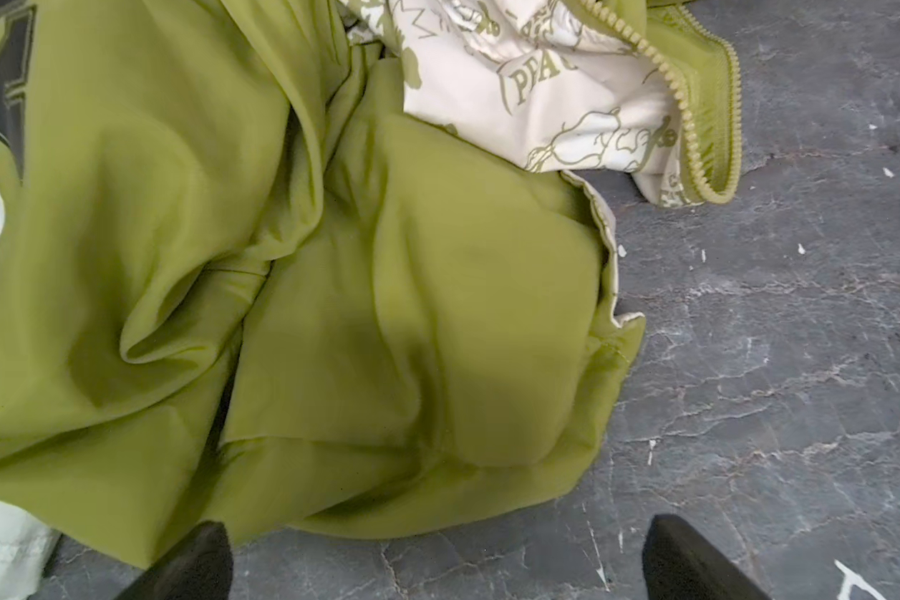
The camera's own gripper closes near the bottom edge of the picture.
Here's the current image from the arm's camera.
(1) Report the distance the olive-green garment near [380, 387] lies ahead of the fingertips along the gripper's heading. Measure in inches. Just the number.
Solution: 2.8
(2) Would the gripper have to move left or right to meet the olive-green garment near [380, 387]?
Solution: left
